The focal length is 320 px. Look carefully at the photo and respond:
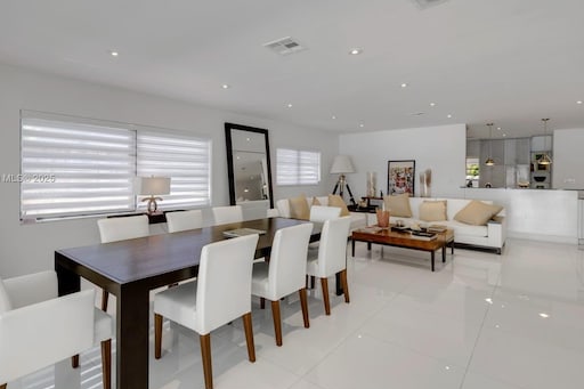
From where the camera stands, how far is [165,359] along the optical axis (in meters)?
2.41

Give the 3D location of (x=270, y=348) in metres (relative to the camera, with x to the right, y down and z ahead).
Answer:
(-0.18, 1.20, 2.59)

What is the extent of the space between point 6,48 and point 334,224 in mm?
3546

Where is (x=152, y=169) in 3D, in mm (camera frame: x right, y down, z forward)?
(-2131, -387, 4759)

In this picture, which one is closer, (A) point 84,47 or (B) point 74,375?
(B) point 74,375

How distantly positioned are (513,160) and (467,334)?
959 centimetres

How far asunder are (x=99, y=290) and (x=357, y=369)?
310cm

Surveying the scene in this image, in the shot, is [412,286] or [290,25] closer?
[290,25]

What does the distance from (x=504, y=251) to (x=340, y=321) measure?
169 inches

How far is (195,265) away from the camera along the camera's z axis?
2.14 metres

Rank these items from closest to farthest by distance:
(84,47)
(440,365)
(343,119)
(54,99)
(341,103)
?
(440,365) < (84,47) < (54,99) < (341,103) < (343,119)

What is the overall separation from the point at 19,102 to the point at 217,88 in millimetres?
2261

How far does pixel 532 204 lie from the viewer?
6.82m

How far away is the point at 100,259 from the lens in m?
2.18

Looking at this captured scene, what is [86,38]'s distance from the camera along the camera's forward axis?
8.73 feet

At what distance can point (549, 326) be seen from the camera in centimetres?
304

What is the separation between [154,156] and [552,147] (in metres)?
10.0

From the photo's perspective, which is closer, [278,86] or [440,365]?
[440,365]

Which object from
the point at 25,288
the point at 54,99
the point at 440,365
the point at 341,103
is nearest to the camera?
the point at 25,288

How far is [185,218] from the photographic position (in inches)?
145

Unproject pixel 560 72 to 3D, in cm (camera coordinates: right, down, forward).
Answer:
(306, -141, 382)

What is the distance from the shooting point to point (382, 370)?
2330 millimetres

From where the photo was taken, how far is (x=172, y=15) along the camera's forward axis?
231 centimetres
